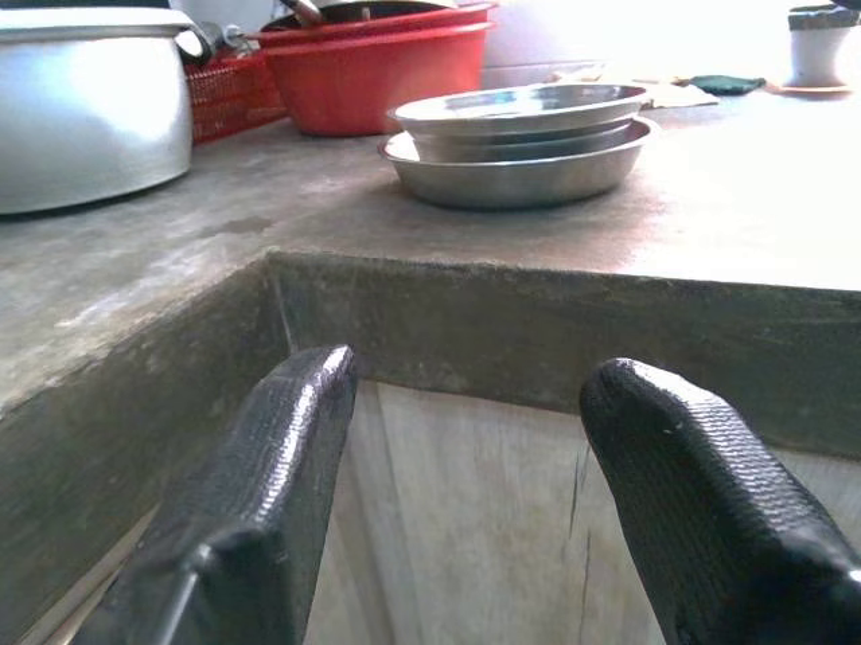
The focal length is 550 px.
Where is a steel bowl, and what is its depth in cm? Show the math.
Pixel: (557, 180)
Edge pixels: (398, 174), (635, 159)
Apparent size = √((635 - 398)² + (174 - 159)²) = 237 px
Real size ≈ 13.4 cm
Distance from the camera = focal length × real size / apparent size = 550 × 13.4 / 237 = 31.1 cm
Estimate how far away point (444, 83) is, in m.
0.559
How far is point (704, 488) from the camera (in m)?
0.065
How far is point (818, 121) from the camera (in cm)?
44.4
